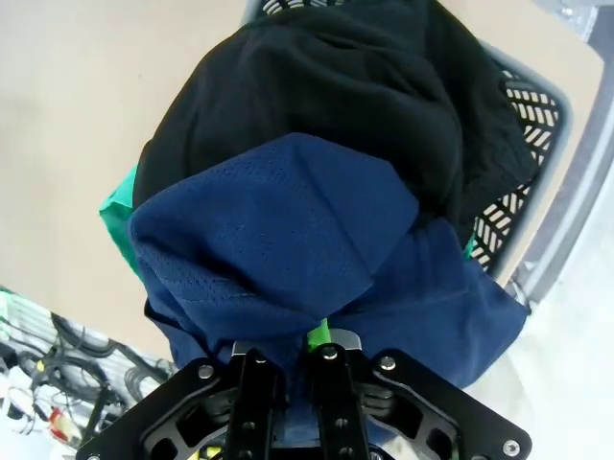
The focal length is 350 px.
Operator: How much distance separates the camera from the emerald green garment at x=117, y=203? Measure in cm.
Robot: Roughly 17.4 cm.
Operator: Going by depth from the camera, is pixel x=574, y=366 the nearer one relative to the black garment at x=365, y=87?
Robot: No.
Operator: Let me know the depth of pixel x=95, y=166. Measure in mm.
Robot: Roughly 343 mm.
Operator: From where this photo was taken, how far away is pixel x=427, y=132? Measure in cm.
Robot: Roughly 12.4 cm.
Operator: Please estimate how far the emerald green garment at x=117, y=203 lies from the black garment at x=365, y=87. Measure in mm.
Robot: Roughly 143 mm.
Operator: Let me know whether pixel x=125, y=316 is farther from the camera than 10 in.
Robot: Yes.
